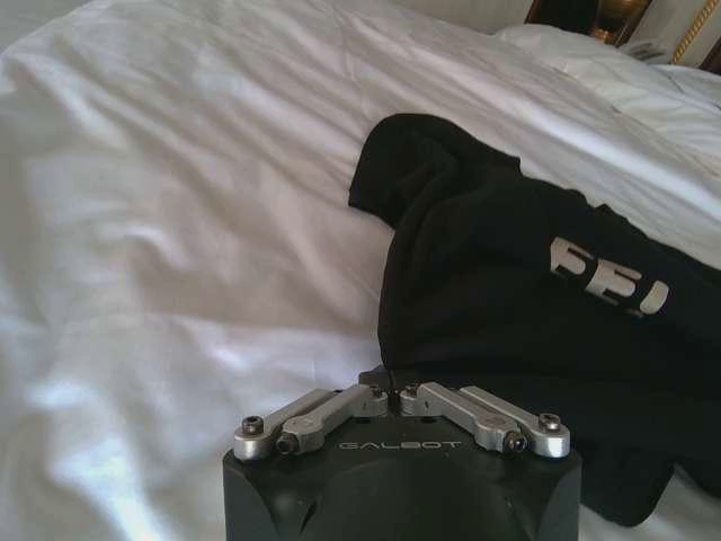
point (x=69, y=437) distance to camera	18.6 cm.
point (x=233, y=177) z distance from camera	36.1 cm.
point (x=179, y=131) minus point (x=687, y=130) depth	-50.6 cm.
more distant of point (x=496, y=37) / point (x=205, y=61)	Point (x=496, y=37).
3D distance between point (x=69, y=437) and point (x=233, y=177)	23.0 cm.
